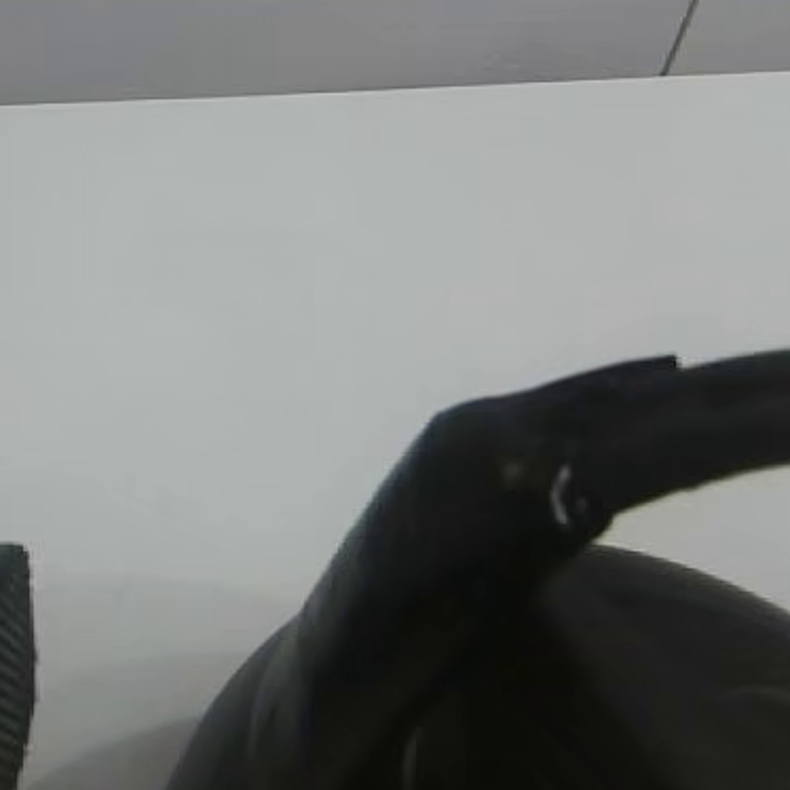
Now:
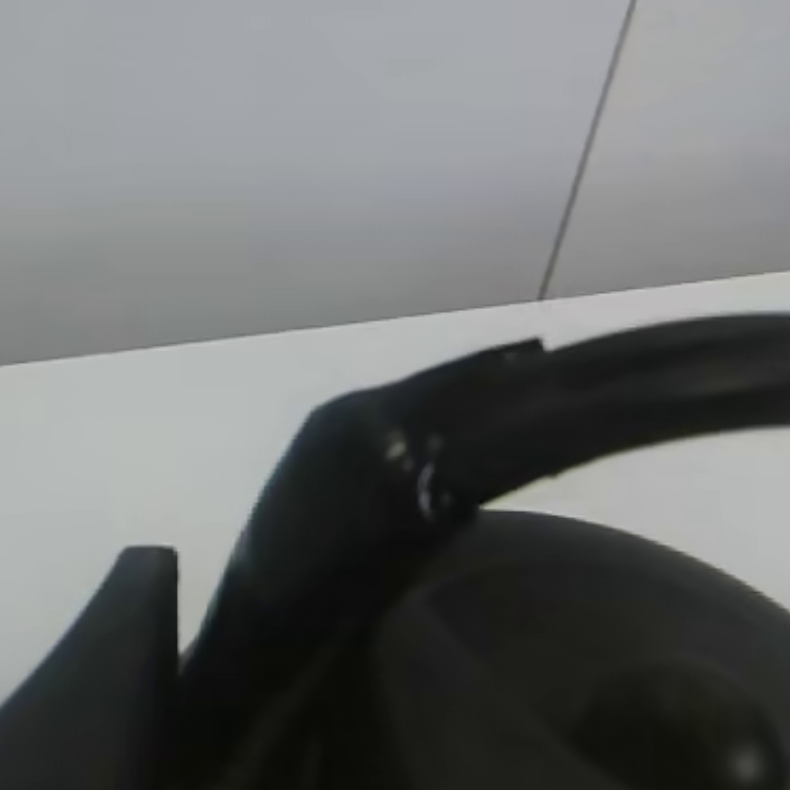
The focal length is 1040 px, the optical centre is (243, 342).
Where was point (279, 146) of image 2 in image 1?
out of view
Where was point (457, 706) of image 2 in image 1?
on the gripper
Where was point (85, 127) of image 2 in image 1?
out of view
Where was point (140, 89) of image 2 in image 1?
out of view
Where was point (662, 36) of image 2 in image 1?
out of view
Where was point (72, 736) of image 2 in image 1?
on the gripper
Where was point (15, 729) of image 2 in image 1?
on the gripper
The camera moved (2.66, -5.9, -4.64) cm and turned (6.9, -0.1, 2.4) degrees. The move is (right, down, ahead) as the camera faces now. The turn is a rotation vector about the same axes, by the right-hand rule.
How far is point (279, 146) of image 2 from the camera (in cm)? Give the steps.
Match in image 1: out of view, so can't triangulate
Estimated depth: about 54.0 cm
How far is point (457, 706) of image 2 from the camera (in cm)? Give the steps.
Match in image 1: it moves with the camera, so can't triangulate
Estimated depth: about 8.2 cm
